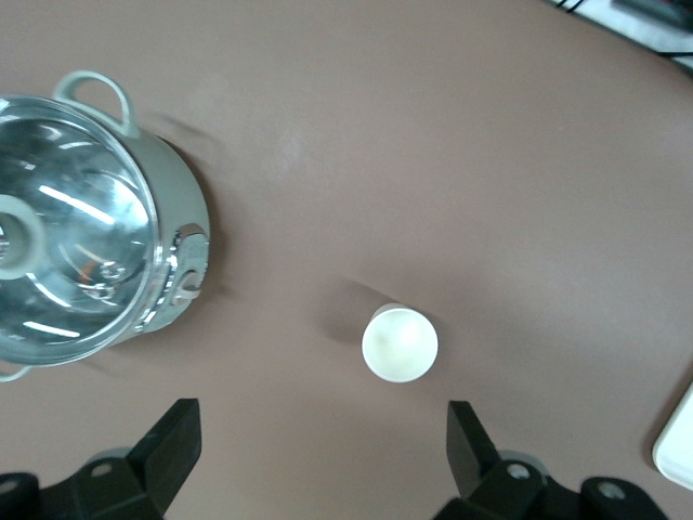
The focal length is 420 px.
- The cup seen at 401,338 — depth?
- About 43.9 cm
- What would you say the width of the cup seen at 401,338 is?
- About 7.6 cm
